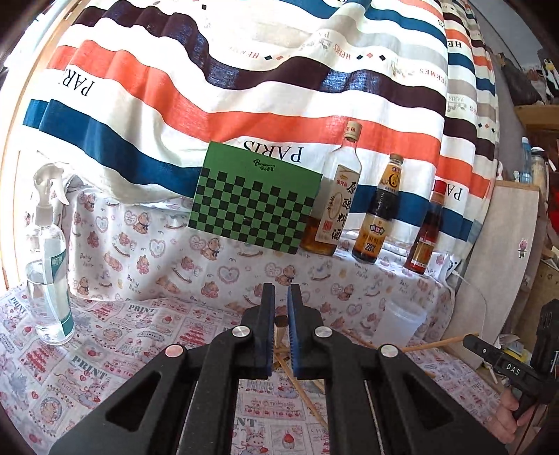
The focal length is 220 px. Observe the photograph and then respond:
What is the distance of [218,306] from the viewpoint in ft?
1.157

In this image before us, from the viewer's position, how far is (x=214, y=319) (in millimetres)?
333

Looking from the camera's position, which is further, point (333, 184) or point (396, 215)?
point (396, 215)

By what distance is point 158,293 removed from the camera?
0.337 m

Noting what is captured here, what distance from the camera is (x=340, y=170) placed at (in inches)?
13.94

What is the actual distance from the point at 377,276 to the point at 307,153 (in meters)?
0.287

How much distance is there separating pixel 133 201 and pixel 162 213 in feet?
0.217

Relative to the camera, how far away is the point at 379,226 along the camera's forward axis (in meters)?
0.418

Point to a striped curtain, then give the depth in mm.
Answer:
(244, 87), 361 mm

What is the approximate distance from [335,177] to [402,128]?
0.243 metres

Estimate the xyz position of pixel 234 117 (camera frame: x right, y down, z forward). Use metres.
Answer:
(-0.080, -0.197, 0.343)

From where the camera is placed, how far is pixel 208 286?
1.128 ft

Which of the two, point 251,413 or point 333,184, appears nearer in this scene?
point 251,413

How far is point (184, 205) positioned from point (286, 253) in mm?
218

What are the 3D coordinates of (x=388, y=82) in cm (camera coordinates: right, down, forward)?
(25.1, -33.5, 36.6)

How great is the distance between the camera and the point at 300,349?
2.67 inches

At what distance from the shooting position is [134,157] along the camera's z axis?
302mm

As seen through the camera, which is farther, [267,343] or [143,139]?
[143,139]
